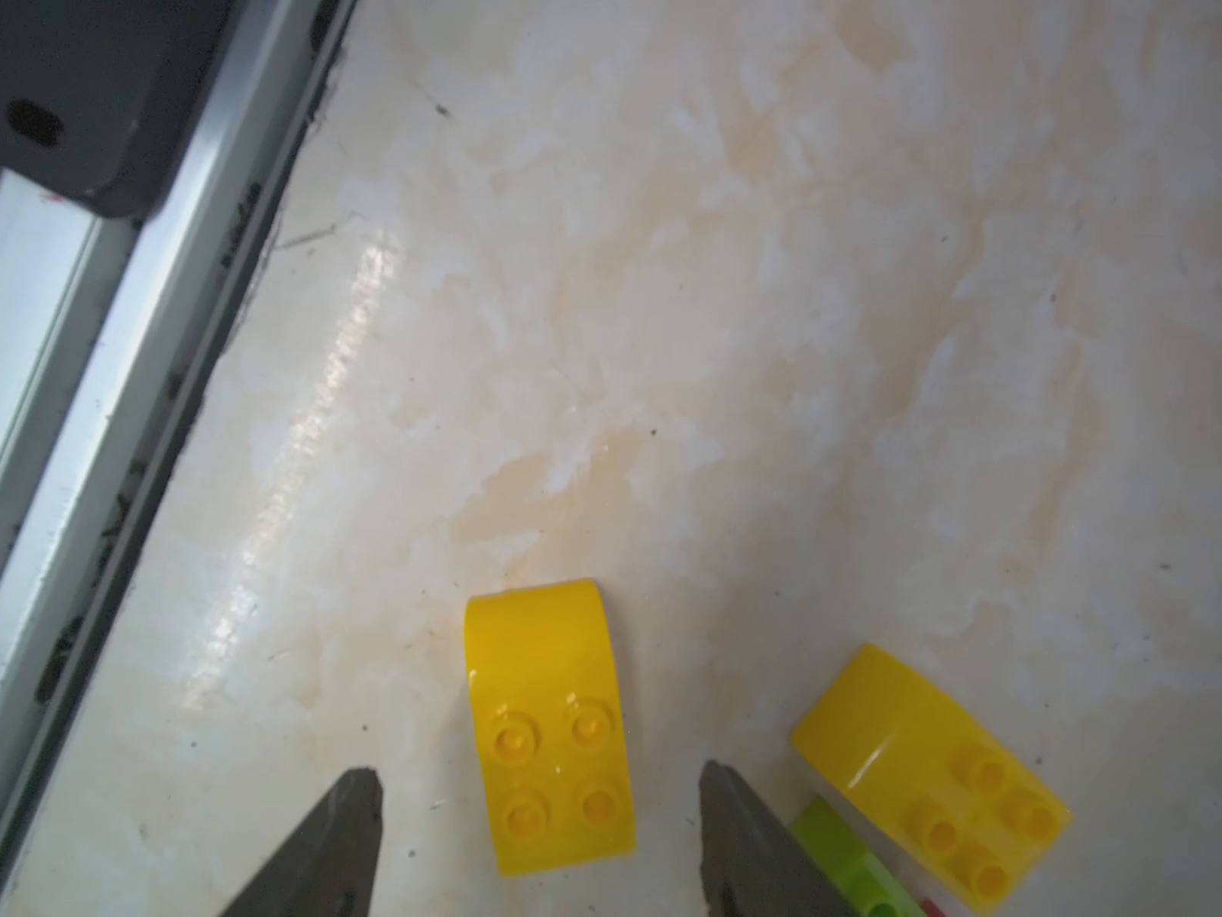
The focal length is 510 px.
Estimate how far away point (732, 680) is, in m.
0.13
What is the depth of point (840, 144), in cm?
12.4
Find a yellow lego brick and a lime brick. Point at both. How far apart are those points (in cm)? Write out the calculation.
Yellow lego brick: at (550, 730), depth ≈ 10.6 cm
Lime brick: at (844, 858), depth ≈ 12.0 cm
Gap across the image ≈ 7.7 cm
Depth gap = 12.0 - 10.6 = 1.4 cm
Straight-line distance = sqrt(gap across the image^2 + depth gap^2) = sqrt(7.7^2 + 1.4^2) = 7.8 cm
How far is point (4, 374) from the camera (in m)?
0.12
